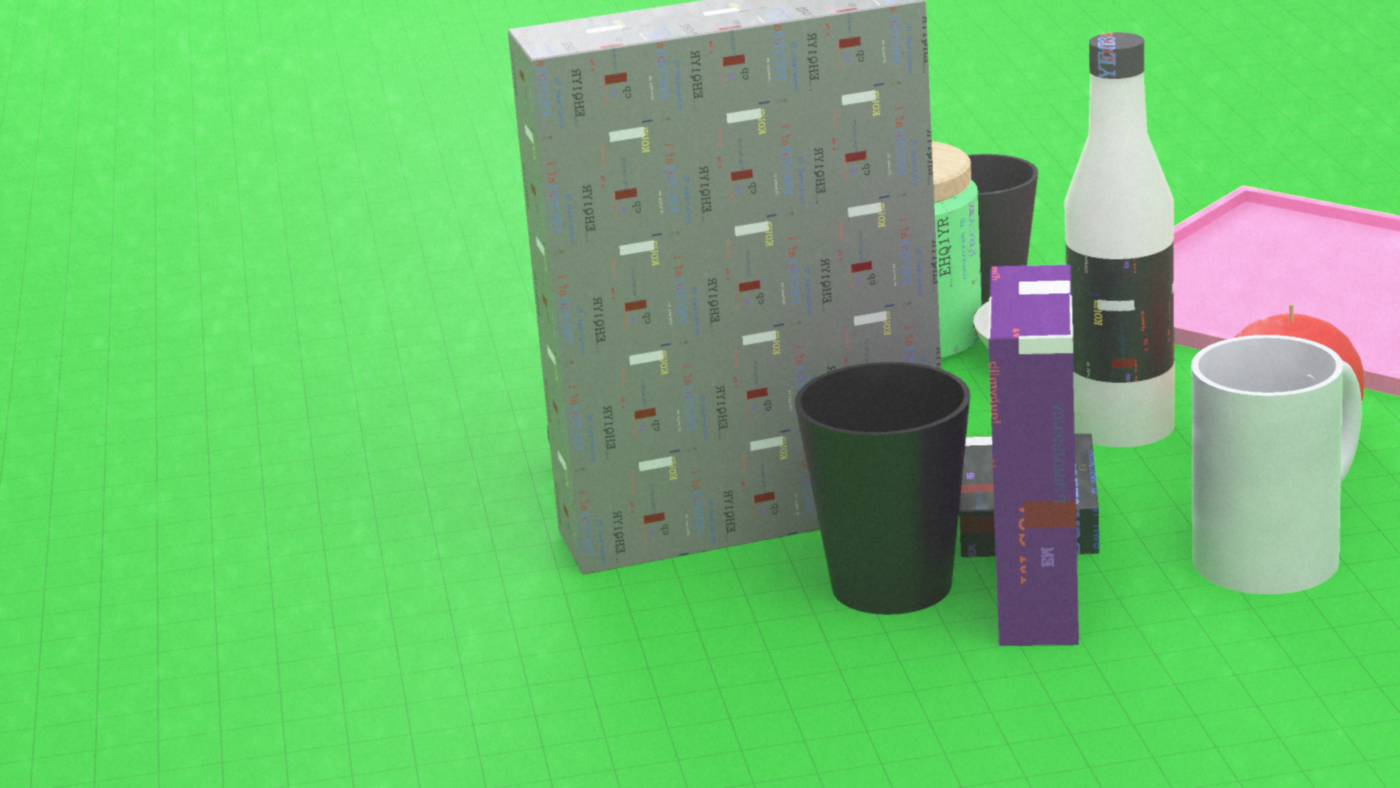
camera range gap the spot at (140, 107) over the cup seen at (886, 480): 0.91 m
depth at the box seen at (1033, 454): 1.42 m
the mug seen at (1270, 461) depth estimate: 1.46 m
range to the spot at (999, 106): 2.22 m
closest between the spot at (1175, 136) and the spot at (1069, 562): The spot at (1069, 562)
